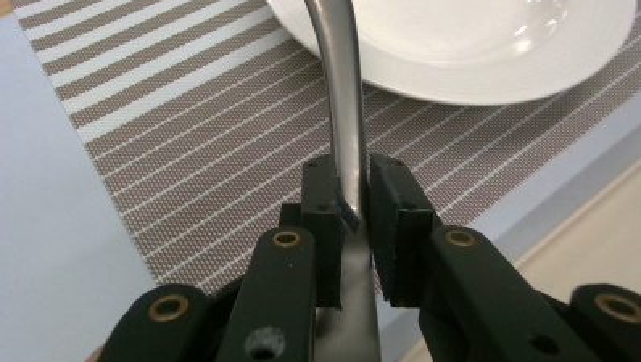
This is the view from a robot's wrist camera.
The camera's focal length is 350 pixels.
Of point (619,274) and point (372,37), the one sitting further away is point (372,37).
A straight line from point (66,230) to point (221,163) would be 8.1 cm long.
Point (390,76) and point (593,92) sit about 13.6 cm from each other.
Point (372,37) lies at a distance from point (619,274) of about 17.5 cm.
Point (483,168) has a depth from the camera of 18.7 cm.
The range from the camera to point (221,163) is 18.4 cm.
